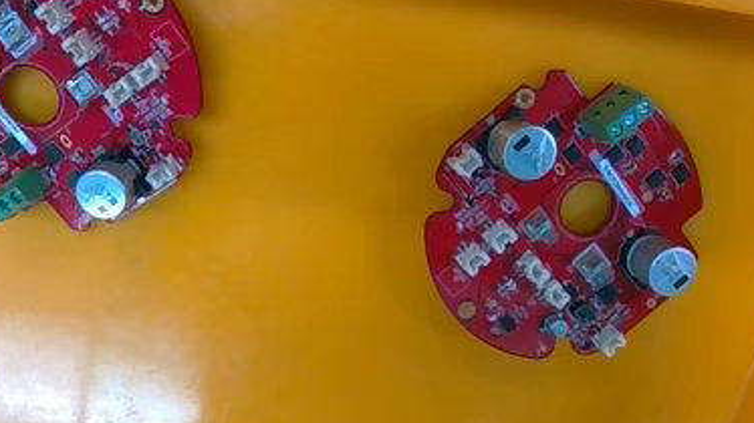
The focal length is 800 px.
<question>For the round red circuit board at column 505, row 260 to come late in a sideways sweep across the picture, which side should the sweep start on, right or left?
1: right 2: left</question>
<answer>2</answer>
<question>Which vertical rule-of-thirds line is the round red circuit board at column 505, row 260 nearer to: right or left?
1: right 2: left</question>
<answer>1</answer>
